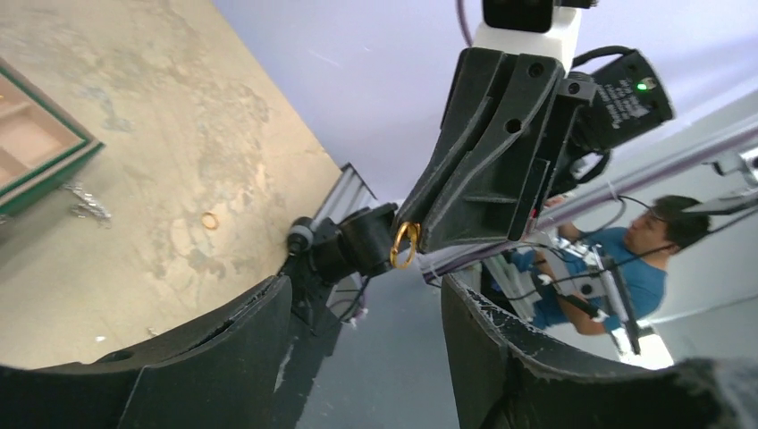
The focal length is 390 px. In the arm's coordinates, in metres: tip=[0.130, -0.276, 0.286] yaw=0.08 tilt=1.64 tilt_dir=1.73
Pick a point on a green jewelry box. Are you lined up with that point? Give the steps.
Green jewelry box: pixel (48, 147)
Spot straight below the gripper: below the image
Offset right in the image ~ -0.125 m
Offset up in the image ~ 0.155 m
Image right, in the arm's axes = (cos(yaw), sin(yaw)) = (cos(0.08), sin(0.08)) = (0.997, 0.080)
Image up, in the arm's axes = (-sin(yaw), cos(yaw)) = (-0.080, 0.997)
Move = offset right * image right + offset up * image up = -0.125 * (0.997, 0.080) + 0.155 * (-0.080, 0.997) = (-0.137, 0.145) m
Goal = tip + move = (0.130, -0.276) + (-0.137, 0.145) = (-0.007, -0.131) m
Length of the move = sqrt((-0.137)**2 + 0.145**2) = 0.199 m
Lined up (within 0.02 m)? 0.199 >= 0.02, so no
